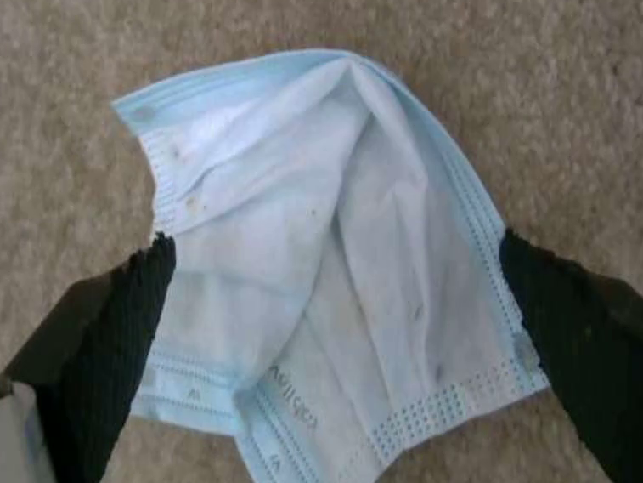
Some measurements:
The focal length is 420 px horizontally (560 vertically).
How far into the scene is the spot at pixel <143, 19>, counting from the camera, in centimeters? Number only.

15.7

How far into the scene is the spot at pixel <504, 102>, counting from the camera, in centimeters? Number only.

13.0

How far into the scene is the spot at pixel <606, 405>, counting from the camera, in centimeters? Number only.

8.6

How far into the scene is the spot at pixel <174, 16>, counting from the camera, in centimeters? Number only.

15.5

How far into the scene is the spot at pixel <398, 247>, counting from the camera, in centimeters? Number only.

12.6

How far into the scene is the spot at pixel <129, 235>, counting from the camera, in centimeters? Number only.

15.2

